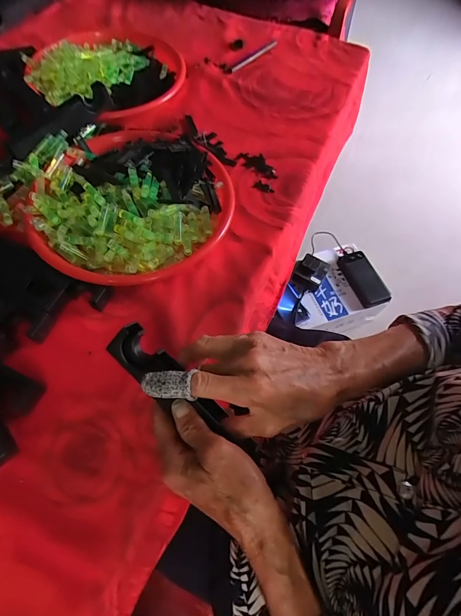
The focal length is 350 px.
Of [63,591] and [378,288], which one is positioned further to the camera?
[378,288]

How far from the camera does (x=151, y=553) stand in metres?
0.372

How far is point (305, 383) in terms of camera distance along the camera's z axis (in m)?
0.269

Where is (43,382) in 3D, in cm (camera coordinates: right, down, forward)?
(-19.1, 7.6, 35.3)

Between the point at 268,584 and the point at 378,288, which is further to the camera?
the point at 378,288

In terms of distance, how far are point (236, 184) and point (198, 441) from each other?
1.182ft

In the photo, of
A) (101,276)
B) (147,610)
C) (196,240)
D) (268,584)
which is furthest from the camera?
(147,610)

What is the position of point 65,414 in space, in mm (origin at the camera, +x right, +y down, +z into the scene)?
(-162, 104, 340)

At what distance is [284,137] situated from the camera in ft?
1.794

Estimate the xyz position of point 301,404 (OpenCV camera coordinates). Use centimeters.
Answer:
(5.5, 7.5, 26.8)

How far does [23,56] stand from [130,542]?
707mm

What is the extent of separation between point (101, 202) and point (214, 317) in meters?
0.192

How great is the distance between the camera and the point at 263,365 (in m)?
0.263

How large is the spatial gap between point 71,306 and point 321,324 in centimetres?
61.4

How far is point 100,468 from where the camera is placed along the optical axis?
1.042ft

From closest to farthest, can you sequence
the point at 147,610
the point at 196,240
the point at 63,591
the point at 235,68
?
the point at 63,591, the point at 196,240, the point at 147,610, the point at 235,68

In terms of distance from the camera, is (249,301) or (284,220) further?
(284,220)

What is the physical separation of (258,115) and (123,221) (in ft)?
1.054

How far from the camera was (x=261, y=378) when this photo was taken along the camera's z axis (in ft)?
0.840

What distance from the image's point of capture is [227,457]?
25.6 centimetres

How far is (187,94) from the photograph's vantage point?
562 millimetres

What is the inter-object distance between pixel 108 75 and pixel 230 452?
1.951ft

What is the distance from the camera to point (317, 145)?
54.4 cm
